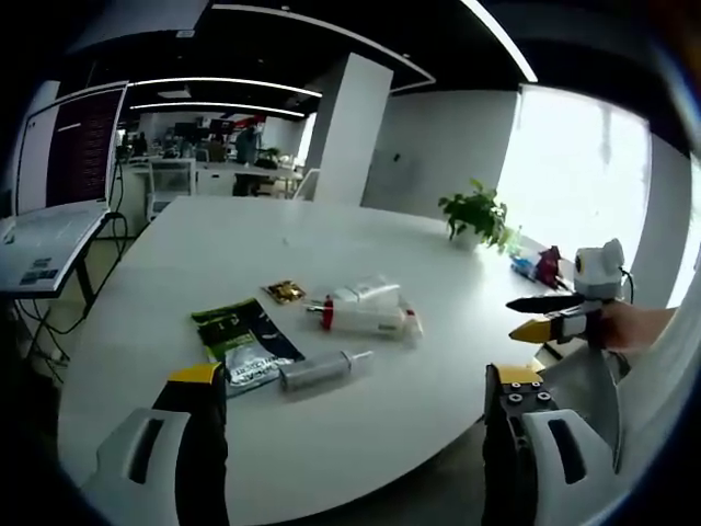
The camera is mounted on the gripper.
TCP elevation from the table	15 cm
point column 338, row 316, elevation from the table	3 cm
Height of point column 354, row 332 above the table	0 cm
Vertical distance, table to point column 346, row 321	2 cm
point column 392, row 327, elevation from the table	2 cm
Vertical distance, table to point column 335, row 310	4 cm
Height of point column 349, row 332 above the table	0 cm
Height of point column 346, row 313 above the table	3 cm
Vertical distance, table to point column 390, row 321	3 cm
